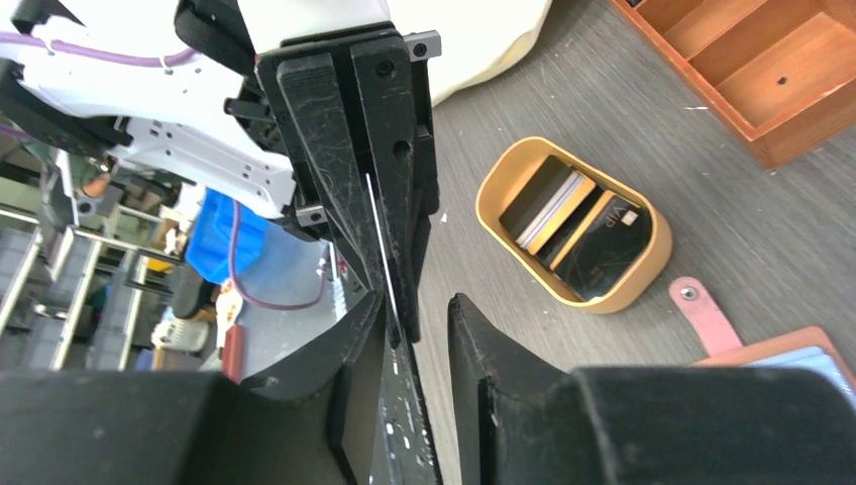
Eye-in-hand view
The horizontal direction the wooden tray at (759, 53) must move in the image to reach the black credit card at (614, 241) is left.
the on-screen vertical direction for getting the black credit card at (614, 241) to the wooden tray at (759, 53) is up
